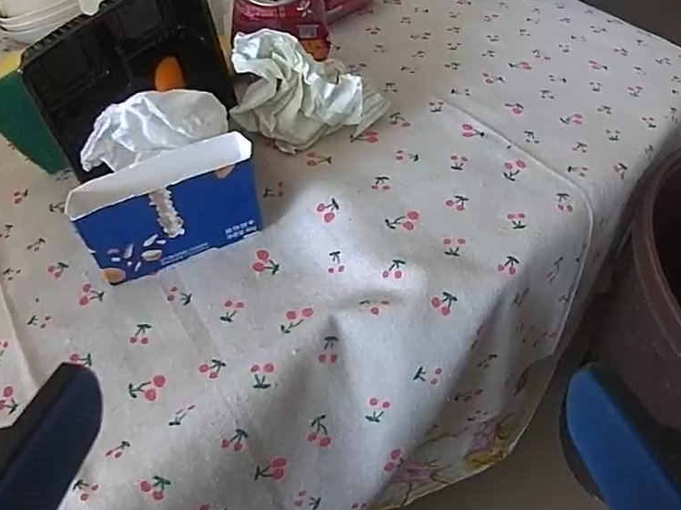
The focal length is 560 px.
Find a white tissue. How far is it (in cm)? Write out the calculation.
Location: (299, 99)
Edge pixels: (274, 142), (317, 62)
Span in pixels = sqrt((317 - 274)^2 + (142 - 62)^2) = 91 px
Physical span: about 5.4 cm
Depth = focal length * physical span / span in pixels = 560 * 5.4 / 91 = 33.2 cm
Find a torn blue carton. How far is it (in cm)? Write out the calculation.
Location: (188, 201)
Edge pixels: (85, 242), (254, 175)
Span in pixels = sqrt((254 - 85)^2 + (242 - 175)^2) = 182 px
Physical span: about 9.0 cm
Depth = focal length * physical span / span in pixels = 560 * 9.0 / 182 = 27.7 cm
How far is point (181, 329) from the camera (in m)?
0.26
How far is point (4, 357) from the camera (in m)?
0.25
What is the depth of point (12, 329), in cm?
26.1
